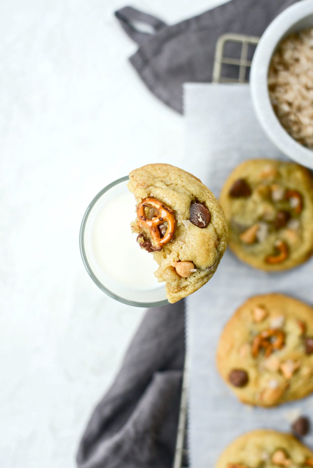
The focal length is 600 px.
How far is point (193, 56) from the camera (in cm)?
48.8
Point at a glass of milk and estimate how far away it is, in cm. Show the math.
Location: (119, 250)
Edges: (99, 193), (138, 306)
Apparent size = sqrt((138 - 99)^2 + (306 - 193)^2) = 120 px
True size ≈ 7.5 cm
Depth = focal length * true size / apparent size = 600 * 7.5 / 120 = 37.5 cm
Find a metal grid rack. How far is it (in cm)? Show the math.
Location: (235, 61)
Edges: (223, 82), (244, 35)
Apparent size = sqrt((244 - 223)^2 + (82 - 35)^2) = 51 px
True size ≈ 4.1 cm
Depth = focal length * true size / apparent size = 600 * 4.1 / 51 = 48.2 cm
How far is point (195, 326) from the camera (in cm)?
48.3
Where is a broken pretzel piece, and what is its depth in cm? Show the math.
Location: (157, 220)
Edges: (145, 198), (169, 241)
Apparent size = sqrt((169 - 145)^2 + (241 - 198)^2) = 49 px
True size ≈ 2.6 cm
Depth = focal length * true size / apparent size = 600 * 2.6 / 49 = 31.8 cm
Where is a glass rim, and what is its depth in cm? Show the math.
Location: (86, 262)
Edges: (90, 201), (127, 304)
Apparent size = sqrt((127 - 90)^2 + (304 - 201)^2) = 109 px
True size ≈ 6.7 cm
Depth = focal length * true size / apparent size = 600 * 6.7 / 109 = 36.9 cm
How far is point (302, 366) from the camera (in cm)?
46.9
